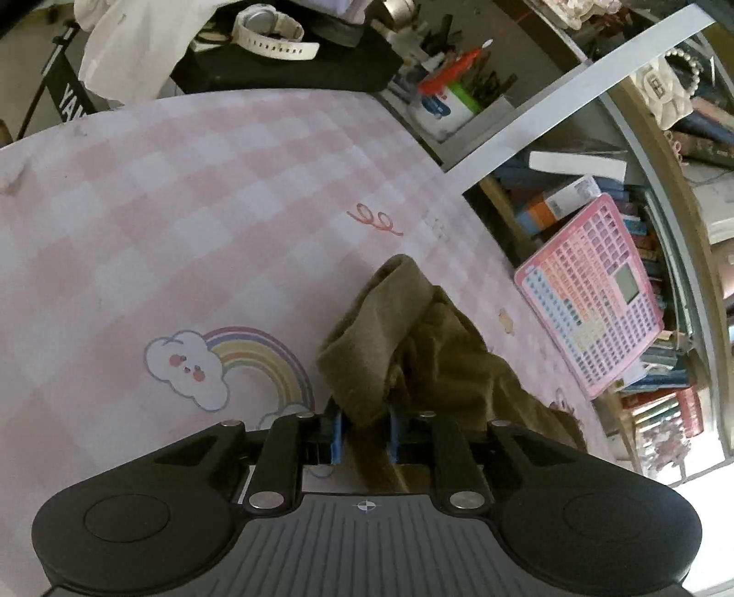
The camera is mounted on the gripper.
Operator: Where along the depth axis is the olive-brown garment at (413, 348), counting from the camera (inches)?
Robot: 6.7 in.
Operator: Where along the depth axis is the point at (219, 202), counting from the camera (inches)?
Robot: 6.9 in.
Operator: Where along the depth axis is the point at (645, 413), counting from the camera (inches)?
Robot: 25.3 in.
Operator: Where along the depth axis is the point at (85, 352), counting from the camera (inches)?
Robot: 4.0 in.
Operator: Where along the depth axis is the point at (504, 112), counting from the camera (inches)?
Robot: 16.7 in.
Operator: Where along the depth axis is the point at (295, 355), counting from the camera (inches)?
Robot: 6.7 in.
